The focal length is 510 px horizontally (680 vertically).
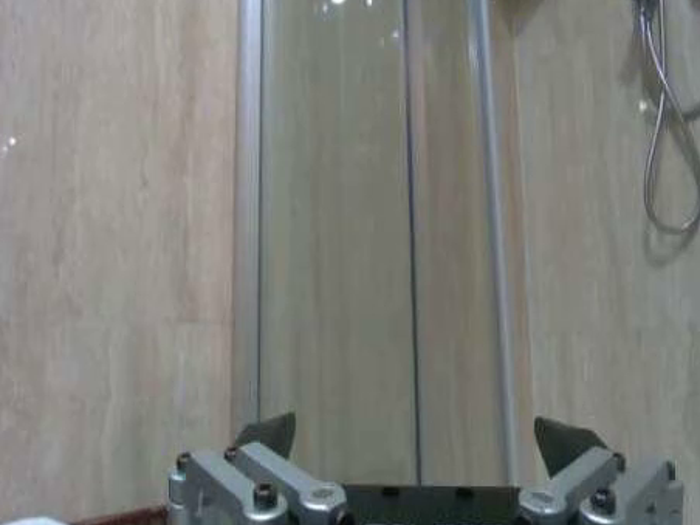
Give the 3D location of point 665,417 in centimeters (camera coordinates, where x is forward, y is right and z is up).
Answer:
(108.2, 71.5, -26.3)

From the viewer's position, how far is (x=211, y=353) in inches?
32.65

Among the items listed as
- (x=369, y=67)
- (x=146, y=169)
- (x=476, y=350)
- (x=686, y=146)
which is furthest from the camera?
(x=686, y=146)

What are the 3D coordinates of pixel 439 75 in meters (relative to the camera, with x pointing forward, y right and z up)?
(0.593, 0.108, 0.168)

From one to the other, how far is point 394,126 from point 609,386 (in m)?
0.876

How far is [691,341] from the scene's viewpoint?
3.463 ft

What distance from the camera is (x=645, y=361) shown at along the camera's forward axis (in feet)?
3.694

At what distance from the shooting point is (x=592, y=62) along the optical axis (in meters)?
1.301

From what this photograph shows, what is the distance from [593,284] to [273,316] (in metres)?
0.854

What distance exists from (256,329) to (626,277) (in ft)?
2.931

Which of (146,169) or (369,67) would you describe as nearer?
(369,67)

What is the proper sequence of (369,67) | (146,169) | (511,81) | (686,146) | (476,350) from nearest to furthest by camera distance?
1. (476,350)
2. (369,67)
3. (146,169)
4. (686,146)
5. (511,81)

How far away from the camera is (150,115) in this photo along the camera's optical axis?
81.5 centimetres

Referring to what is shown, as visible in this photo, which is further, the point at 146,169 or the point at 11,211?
the point at 146,169

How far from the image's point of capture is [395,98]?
635 mm

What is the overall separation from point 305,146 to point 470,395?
0.404 m

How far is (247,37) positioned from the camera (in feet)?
2.992

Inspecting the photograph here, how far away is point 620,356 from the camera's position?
1.170 m

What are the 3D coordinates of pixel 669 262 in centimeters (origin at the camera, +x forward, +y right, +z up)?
(110.4, 74.2, 0.1)

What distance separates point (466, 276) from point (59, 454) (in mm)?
560

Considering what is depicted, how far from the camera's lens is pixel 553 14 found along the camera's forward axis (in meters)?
1.405

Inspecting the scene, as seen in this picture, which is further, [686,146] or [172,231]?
[686,146]

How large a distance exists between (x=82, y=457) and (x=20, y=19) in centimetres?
45.4
